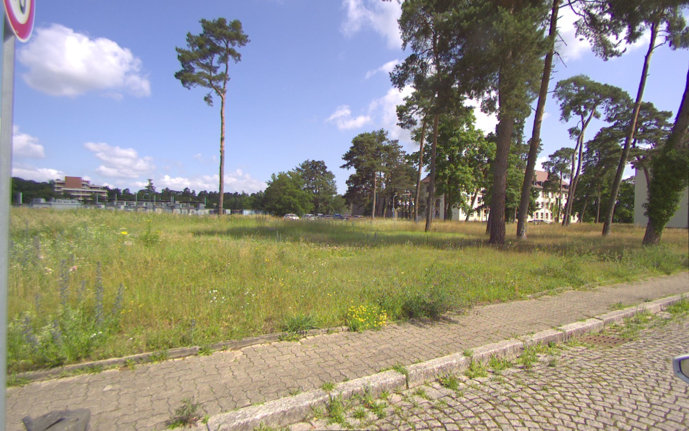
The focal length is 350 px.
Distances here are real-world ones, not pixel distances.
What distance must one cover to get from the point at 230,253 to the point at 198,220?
60.2ft

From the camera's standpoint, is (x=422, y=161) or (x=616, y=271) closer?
(x=616, y=271)

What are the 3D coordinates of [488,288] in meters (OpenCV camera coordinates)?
(2.68, 1.28, 6.72)

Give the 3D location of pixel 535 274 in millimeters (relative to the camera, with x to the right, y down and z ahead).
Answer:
(4233, 1232, 7957)

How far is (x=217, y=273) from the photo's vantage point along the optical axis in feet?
24.6

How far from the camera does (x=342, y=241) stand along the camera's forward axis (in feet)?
52.4

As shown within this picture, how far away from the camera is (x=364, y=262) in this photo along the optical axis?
33.0 feet

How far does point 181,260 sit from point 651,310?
376 inches

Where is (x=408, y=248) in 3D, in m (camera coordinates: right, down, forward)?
(2.26, 1.07, 12.88)

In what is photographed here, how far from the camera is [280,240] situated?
13.3 m

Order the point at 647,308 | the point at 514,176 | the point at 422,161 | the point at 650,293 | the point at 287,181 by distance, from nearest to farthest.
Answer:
the point at 647,308 < the point at 650,293 < the point at 422,161 < the point at 514,176 < the point at 287,181

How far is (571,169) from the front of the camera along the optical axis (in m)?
42.7

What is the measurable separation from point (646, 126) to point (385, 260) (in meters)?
59.6

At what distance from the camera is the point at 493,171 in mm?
15989

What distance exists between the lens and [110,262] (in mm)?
7255

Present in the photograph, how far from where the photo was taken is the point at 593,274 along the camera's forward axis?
8.65 m

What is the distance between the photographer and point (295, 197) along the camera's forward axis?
69.1 m

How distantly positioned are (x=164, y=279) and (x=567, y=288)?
7.99 m

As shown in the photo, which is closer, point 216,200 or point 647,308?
point 647,308

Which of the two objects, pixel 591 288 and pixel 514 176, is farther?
pixel 514 176

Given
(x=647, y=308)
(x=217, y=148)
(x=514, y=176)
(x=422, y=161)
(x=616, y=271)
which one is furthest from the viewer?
(x=514, y=176)

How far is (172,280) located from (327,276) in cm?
308

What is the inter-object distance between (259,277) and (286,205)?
64533 millimetres
